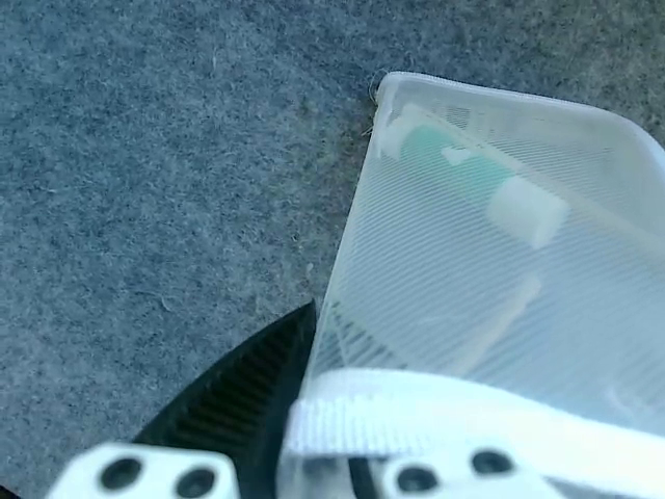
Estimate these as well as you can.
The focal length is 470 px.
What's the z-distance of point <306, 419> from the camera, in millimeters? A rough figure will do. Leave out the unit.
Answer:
97
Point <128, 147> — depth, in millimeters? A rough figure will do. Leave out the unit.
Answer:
245
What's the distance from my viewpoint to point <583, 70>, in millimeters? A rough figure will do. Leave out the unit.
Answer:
257
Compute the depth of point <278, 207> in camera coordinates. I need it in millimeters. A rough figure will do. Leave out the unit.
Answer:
256
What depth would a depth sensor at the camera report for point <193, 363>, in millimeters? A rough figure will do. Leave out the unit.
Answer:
263
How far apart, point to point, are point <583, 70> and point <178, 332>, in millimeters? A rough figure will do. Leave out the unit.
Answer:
264
